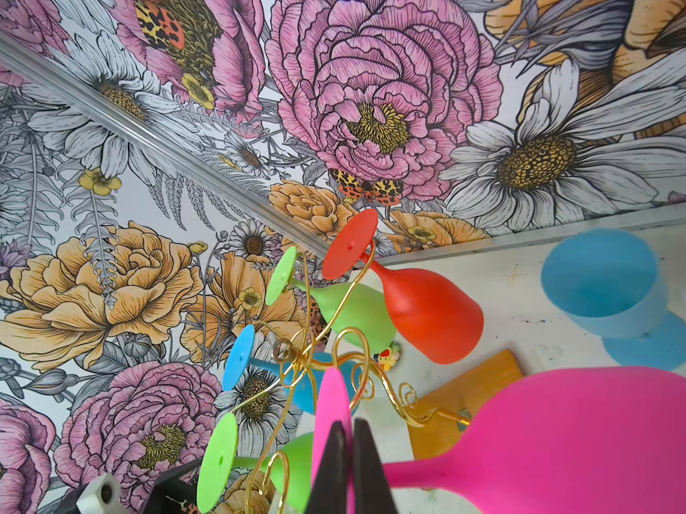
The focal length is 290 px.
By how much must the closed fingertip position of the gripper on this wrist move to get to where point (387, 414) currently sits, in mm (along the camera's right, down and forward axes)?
(89, 240, 467)

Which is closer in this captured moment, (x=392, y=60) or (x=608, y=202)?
(x=392, y=60)

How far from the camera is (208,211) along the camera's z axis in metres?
0.78

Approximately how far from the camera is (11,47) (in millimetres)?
600

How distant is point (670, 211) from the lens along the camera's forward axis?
1.210ft

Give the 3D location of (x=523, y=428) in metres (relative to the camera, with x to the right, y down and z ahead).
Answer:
(0.073, 0.064, 0.110)

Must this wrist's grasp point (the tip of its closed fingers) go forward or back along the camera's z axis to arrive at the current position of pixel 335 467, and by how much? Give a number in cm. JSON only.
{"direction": "back", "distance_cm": 2.2}

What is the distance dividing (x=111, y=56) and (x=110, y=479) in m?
0.63

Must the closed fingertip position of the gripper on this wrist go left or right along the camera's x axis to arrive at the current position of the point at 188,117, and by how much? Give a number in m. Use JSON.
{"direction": "left", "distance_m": 0.321}

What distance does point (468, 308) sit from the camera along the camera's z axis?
297 mm

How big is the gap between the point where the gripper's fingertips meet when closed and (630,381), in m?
0.13

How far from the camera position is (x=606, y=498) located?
0.09m

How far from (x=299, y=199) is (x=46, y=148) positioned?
52.3 cm

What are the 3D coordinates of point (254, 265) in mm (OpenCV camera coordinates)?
(-252, 27, 828)

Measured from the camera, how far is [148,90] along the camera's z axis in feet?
1.94

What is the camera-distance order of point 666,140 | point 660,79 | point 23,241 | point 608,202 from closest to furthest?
1. point 660,79
2. point 666,140
3. point 608,202
4. point 23,241

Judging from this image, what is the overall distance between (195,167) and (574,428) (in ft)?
2.76

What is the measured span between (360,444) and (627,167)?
18.49 inches

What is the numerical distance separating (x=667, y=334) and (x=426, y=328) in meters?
0.27

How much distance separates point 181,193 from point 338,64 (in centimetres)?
54.6

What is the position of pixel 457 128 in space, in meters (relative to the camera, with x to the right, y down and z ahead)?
(0.158, -0.164, 0.401)

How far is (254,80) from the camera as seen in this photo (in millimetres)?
471

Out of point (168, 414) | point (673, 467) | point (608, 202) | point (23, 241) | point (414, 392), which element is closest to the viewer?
point (673, 467)

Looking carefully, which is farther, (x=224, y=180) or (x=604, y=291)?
(x=224, y=180)

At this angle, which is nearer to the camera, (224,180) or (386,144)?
(386,144)

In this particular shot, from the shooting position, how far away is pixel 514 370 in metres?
0.39

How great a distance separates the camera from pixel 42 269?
598 millimetres
